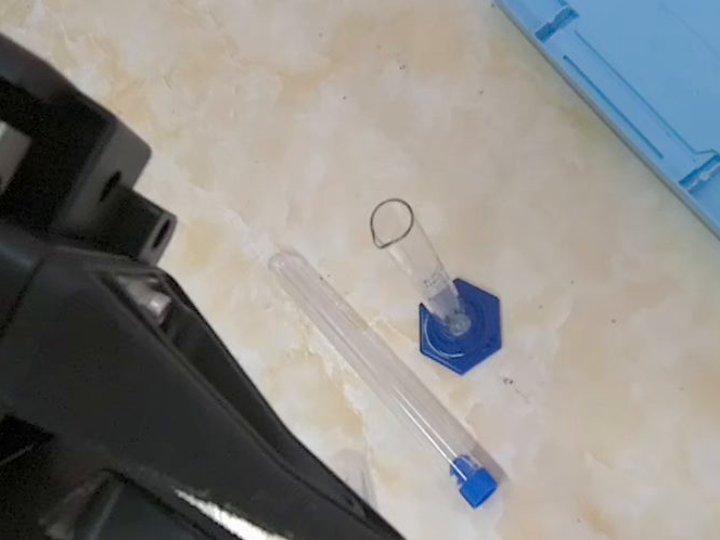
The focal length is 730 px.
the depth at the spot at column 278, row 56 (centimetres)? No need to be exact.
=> Approximately 43cm.
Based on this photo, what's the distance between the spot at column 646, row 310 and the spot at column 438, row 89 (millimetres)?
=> Just about 154mm.
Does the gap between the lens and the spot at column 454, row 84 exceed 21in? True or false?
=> False
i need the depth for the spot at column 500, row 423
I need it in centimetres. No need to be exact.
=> It's 33cm away.
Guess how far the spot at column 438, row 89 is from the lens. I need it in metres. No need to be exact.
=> Somewhere near 0.40m.
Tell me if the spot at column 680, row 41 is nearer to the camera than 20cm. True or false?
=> False
